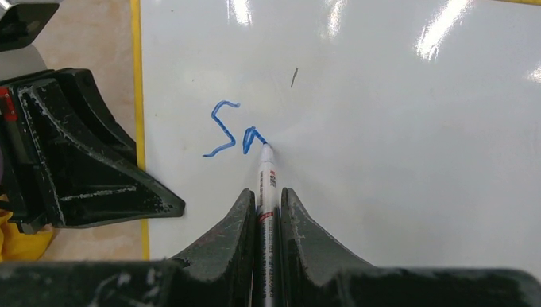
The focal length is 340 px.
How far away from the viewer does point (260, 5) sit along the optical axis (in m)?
0.18

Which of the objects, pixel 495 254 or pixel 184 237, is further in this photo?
pixel 184 237

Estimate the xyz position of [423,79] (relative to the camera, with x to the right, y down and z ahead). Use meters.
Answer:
(0.078, -0.037, 0.171)

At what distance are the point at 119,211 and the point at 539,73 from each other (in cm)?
26.0

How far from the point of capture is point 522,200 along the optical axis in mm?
177

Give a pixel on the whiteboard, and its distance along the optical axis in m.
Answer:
(420,153), 0.185 m

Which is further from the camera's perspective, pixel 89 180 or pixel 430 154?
pixel 89 180

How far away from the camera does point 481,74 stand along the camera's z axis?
162 mm

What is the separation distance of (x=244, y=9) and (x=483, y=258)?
19.6 centimetres

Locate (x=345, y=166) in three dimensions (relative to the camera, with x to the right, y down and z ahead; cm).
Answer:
(4.4, 0.8, 20.2)

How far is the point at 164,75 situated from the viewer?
0.21 meters

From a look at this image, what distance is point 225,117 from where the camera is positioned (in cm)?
21.4

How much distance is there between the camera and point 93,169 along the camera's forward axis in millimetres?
230

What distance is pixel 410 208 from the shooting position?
0.651 ft

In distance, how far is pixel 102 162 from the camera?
0.738 feet

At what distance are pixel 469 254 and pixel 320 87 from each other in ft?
0.43

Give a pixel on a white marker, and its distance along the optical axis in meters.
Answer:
(266, 169), 0.171 meters

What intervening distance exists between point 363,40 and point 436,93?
4.6 centimetres

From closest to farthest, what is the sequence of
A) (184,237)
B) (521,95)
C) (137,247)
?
(521,95) < (184,237) < (137,247)
